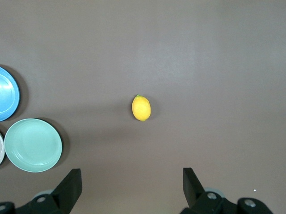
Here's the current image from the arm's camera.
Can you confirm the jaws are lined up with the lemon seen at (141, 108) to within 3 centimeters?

yep

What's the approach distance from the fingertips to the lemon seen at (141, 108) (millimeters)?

395 millimeters

